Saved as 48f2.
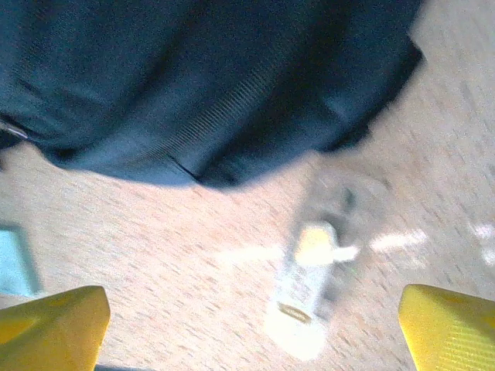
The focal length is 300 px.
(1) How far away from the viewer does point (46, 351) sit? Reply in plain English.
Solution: About 0.067 m from the camera.
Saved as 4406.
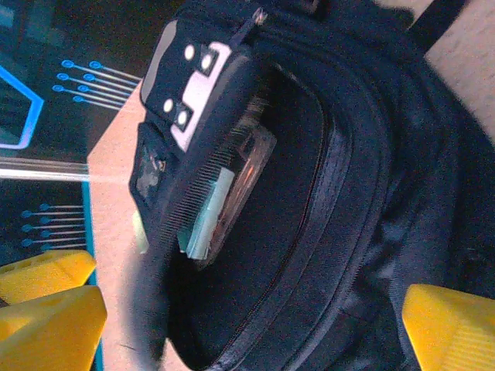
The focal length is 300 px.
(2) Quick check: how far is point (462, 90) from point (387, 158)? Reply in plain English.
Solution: Best guess: 0.099 m.
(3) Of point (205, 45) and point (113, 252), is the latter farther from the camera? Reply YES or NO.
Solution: YES
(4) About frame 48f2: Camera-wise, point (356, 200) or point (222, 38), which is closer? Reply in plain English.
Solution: Going with point (222, 38).
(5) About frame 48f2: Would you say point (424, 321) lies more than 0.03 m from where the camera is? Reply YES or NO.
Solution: YES
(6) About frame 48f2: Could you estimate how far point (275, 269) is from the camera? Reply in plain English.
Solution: Estimated at 0.217 m.
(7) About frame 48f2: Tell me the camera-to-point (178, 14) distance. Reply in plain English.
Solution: It's about 0.115 m away.
